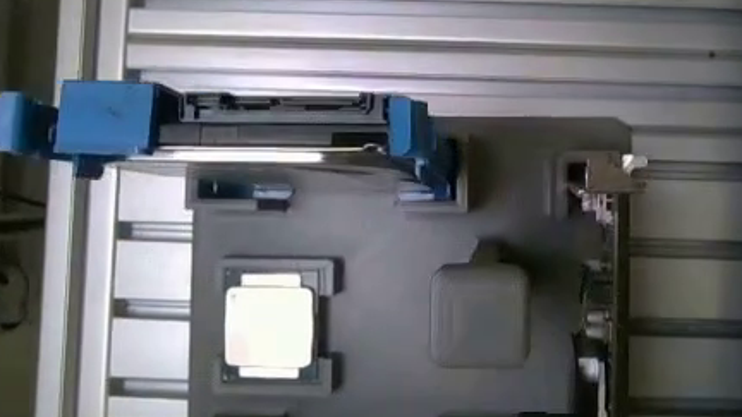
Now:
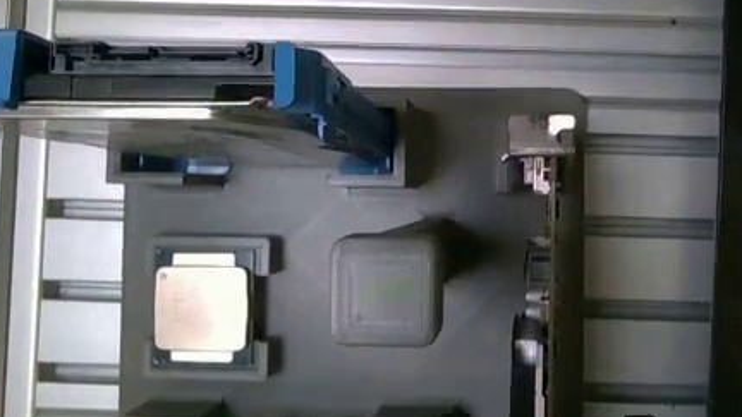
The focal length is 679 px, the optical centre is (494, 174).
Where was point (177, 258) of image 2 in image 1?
[246, 279]
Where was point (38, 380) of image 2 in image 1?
[109, 394]
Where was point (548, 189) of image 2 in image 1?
[610, 218]
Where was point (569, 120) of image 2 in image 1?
[639, 160]
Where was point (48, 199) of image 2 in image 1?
[119, 222]
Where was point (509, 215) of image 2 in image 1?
[561, 239]
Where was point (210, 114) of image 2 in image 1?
[321, 157]
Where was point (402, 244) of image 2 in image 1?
[497, 275]
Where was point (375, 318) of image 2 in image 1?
[473, 343]
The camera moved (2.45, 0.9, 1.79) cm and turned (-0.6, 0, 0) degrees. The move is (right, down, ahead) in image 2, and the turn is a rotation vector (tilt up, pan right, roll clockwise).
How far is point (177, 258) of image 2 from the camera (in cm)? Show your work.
Match in image 1: (246, 279)
Lens distortion: small
Without the rotation = (246, 279) rotated by (0.6, 0, 0) degrees = (246, 272)
Shift in x = 246 - 177 = 69 px
Pixels from centre = 246 - 494 = -248 px
Depth = (focal length * move right - pixels from centre * move ahead) / shift = (679 * 2.45 - (-248) * 1.79) / 69 = (1663.55 - (-443.92)) / 69 = 2107.47 / 69 = 30.5 cm
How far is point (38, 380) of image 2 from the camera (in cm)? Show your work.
Match in image 1: (109, 394)
Lens distortion: small
Without the rotation = (109, 394) rotated by (0.6, 0, 0) degrees = (110, 386)
Shift in x = 110 - 38 = 72 px
Pixels from centre = 110 - 494 = -384 px
Depth = (focal length * move right - pixels from centre * move ahead) / shift = (679 * 2.45 - (-384) * 1.79) / 72 = (1663.55 - (-687.36)) / 72 = 2350.91 / 72 = 32.7 cm
